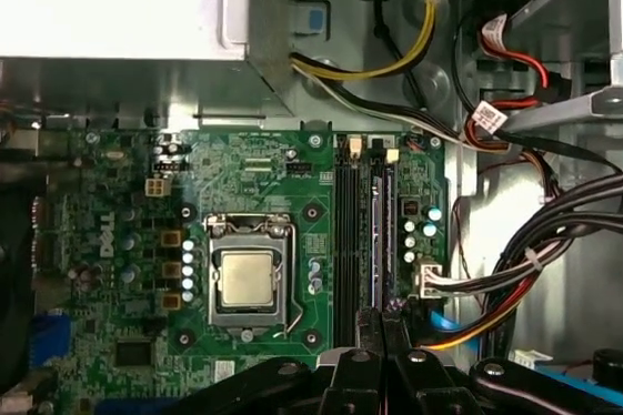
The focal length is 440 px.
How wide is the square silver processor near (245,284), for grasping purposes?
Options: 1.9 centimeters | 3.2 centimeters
3.2 centimeters
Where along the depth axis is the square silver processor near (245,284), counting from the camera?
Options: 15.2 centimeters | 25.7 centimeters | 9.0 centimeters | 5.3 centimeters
25.7 centimeters
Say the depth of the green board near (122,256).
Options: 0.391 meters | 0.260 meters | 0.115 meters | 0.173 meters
0.260 meters
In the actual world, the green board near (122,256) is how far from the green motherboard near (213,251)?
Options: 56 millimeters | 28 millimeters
56 millimeters
